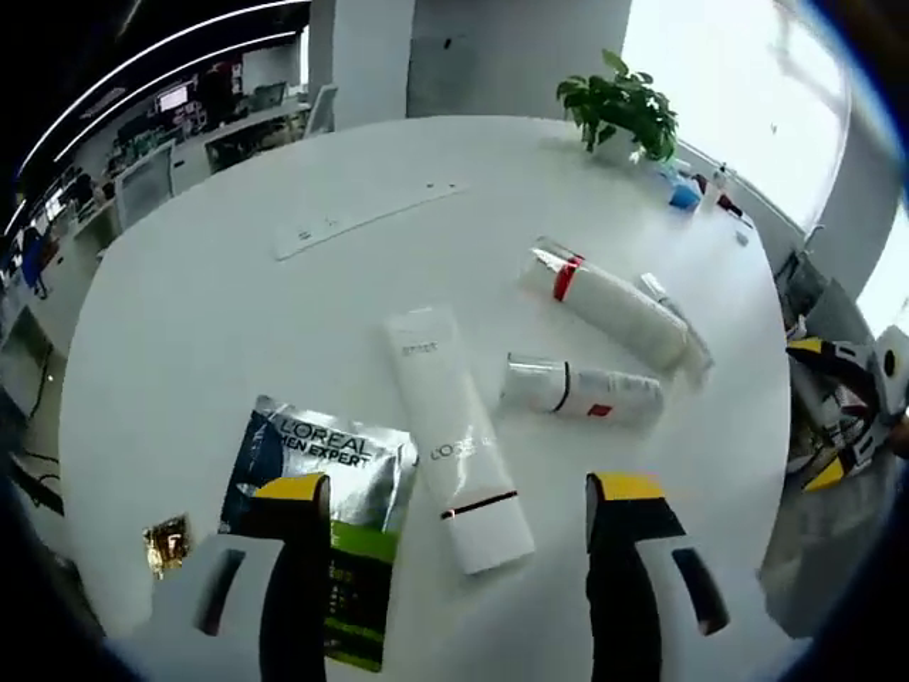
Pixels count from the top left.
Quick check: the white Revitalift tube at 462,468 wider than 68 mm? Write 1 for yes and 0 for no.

0

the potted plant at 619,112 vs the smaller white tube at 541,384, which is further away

The potted plant.

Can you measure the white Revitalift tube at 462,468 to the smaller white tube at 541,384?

74 mm.

